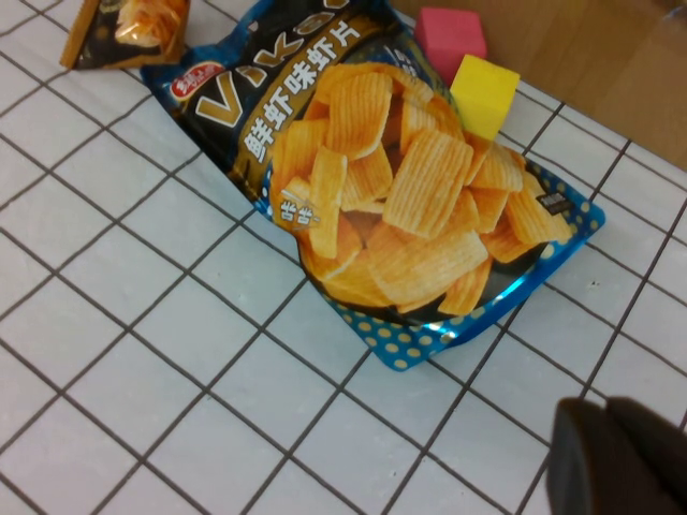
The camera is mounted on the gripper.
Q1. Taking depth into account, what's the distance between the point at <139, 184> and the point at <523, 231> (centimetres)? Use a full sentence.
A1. The straight-line distance between the point at <139, 184> and the point at <523, 231> is 19.7cm.

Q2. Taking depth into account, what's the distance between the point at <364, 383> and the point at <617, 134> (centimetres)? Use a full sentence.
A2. The straight-line distance between the point at <364, 383> and the point at <617, 134> is 23.9cm.

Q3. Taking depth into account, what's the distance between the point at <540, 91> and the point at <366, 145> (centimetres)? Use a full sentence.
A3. The straight-line distance between the point at <540, 91> and the point at <366, 145> is 16.8cm.

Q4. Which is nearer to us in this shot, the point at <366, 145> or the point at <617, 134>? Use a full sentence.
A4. Checking the point at <366, 145> against the point at <617, 134>, the one with less depth is the point at <366, 145>.

